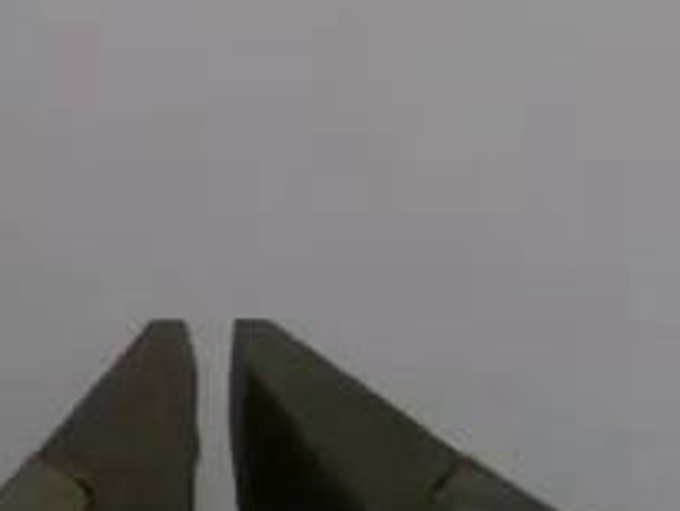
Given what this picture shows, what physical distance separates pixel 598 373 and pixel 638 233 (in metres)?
0.020

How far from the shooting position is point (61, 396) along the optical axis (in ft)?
0.391

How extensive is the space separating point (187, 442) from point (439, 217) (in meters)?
0.068

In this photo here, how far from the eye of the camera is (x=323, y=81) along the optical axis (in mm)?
140

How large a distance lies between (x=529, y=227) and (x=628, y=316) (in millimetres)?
16

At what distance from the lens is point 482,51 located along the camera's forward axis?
0.487 ft

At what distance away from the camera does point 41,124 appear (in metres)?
0.127

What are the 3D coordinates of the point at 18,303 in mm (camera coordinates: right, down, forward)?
(-37, 6, 120)

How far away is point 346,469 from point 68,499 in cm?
1.9

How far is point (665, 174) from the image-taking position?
0.495 feet

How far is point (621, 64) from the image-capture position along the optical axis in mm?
154

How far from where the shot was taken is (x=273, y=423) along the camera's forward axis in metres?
0.087

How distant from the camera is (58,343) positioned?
0.121 meters

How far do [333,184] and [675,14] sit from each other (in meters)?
0.057

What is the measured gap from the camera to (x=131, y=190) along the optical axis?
12.8cm

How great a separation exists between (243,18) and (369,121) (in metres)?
0.021

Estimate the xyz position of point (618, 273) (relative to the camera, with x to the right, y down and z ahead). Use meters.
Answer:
(0.034, 0.002, 0.145)

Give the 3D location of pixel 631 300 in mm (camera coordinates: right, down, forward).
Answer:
(35, 5, 144)
